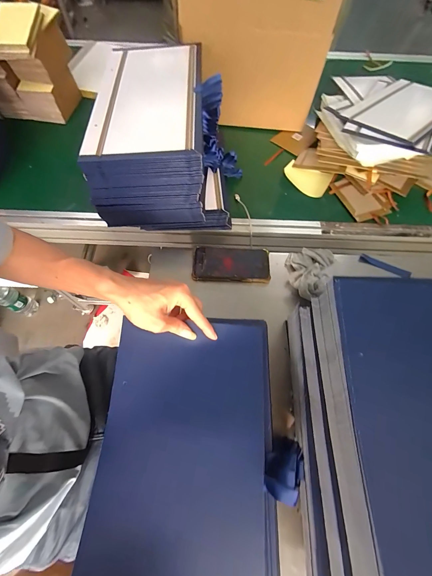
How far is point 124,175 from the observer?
0.456 metres

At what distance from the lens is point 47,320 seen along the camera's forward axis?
125.8cm

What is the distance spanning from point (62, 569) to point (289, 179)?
1.186m

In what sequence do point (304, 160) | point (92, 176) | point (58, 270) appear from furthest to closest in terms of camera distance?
point (304, 160) → point (92, 176) → point (58, 270)

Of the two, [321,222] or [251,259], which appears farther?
[321,222]

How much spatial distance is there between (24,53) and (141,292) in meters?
0.763

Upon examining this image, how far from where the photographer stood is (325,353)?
367 mm

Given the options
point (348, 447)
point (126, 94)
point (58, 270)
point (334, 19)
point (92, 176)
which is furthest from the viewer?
point (126, 94)

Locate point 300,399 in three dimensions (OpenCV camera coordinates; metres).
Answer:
(0.133, 0.175, 0.402)

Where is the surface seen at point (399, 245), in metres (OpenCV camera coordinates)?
(0.478, -0.110, 0.669)

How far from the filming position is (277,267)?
57.3cm

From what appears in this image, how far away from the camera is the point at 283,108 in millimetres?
732

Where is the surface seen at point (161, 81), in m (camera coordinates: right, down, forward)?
(-0.178, -0.672, 0.835)

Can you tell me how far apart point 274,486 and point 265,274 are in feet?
1.183

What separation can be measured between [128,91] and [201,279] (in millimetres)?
803

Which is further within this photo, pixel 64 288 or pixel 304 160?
pixel 304 160

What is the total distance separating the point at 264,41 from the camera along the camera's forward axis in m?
0.609

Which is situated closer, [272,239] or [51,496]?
[51,496]

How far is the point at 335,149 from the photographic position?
0.682 m

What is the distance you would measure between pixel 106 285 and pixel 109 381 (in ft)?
0.901

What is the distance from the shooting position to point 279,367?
49.5cm

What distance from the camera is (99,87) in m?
0.836

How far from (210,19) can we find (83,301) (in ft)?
3.263
